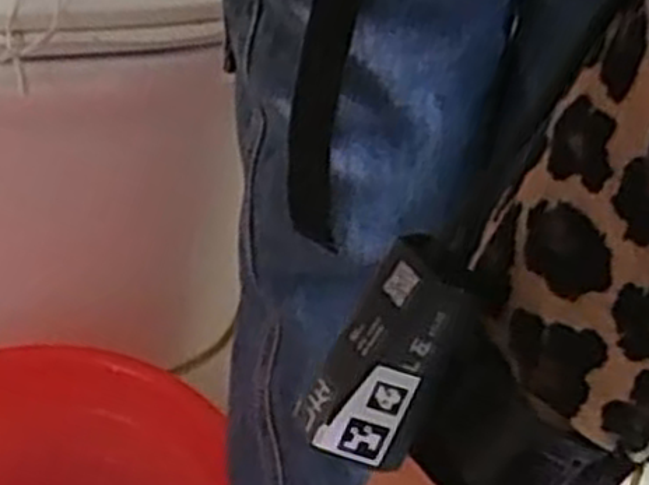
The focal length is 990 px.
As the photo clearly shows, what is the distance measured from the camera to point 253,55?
0.51m

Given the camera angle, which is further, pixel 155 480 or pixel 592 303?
pixel 155 480

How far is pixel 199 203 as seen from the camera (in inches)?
36.48

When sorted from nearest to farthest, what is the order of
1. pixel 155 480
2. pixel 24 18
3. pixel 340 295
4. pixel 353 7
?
pixel 353 7 < pixel 340 295 < pixel 24 18 < pixel 155 480

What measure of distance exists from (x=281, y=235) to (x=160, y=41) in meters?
0.30

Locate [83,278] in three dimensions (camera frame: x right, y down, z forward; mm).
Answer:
(-231, 35, 937)

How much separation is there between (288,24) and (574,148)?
240 millimetres

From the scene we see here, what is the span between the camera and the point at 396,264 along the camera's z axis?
0.30m

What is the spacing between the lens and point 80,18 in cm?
73.4

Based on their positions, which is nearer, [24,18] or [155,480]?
[24,18]

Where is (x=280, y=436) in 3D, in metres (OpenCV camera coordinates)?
(-0.028, 0.122, 0.621)

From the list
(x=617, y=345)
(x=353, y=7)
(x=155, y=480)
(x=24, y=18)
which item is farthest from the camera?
(x=155, y=480)

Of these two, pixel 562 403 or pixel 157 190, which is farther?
pixel 157 190

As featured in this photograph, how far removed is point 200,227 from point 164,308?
0.10 meters

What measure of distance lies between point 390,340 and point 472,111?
0.833 ft

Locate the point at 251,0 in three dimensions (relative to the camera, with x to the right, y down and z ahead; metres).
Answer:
(-0.038, -0.124, 0.512)

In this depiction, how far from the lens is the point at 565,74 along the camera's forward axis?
504mm

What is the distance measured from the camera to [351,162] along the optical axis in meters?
0.50

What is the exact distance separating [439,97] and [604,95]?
22.4cm

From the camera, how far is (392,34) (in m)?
0.48

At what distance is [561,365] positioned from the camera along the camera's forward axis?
0.28m

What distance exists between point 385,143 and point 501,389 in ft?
0.72

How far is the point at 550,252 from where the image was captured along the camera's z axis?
0.938 ft
